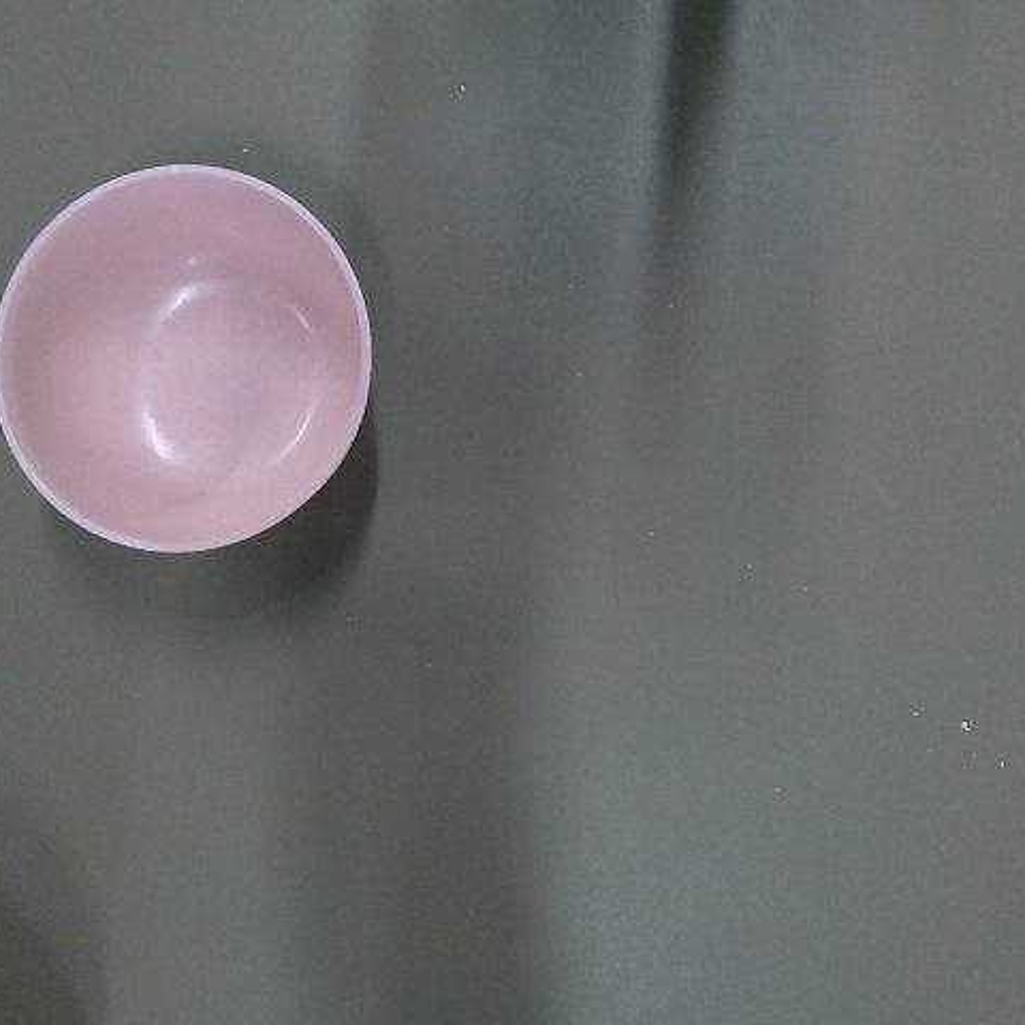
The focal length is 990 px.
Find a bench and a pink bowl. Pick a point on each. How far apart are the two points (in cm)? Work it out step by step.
Bench: pixel (776, 534), depth ≈ 37.8 cm
Pink bowl: pixel (184, 359), depth ≈ 39.4 cm
Offset in the image plane ≈ 24.2 cm
Depth offset = 39.4 - 37.8 = 1.6 cm
Straight-line distance = √(offset in the image plane² + depth offset²) = √(24.2² + 1.6²) = 24.3 cm
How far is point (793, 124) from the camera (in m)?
0.385
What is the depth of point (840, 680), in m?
0.373
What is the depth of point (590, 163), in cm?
39.0
